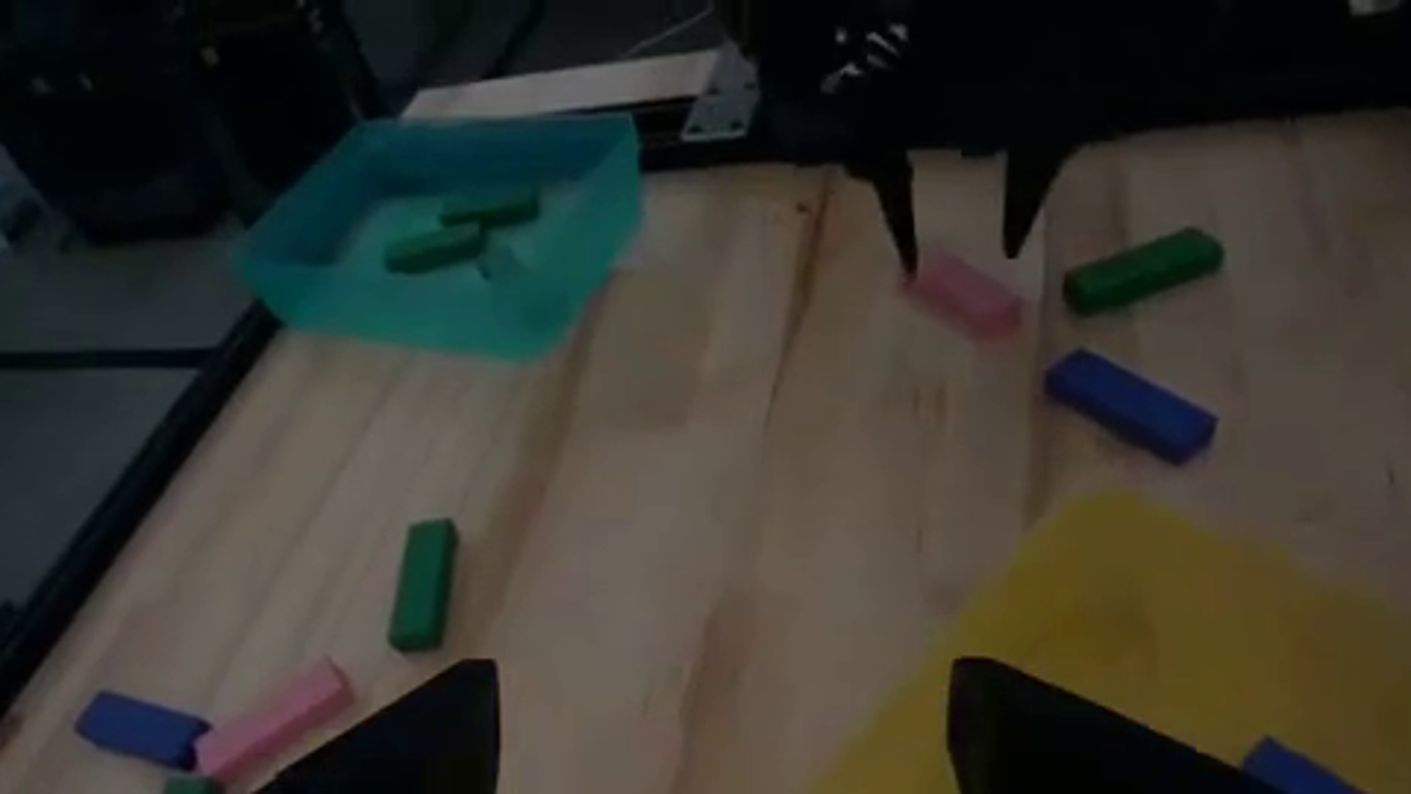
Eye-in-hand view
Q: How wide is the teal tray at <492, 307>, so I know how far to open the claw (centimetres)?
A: Around 27.7 cm across.
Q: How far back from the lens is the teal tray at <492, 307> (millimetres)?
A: 589 mm from the camera.
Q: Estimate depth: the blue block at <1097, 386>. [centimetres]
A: I'd estimate 46.6 cm.
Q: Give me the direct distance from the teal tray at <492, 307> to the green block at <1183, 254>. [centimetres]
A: Somewhere around 39.4 cm.
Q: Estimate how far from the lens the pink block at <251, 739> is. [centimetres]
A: Roughly 45.8 cm.
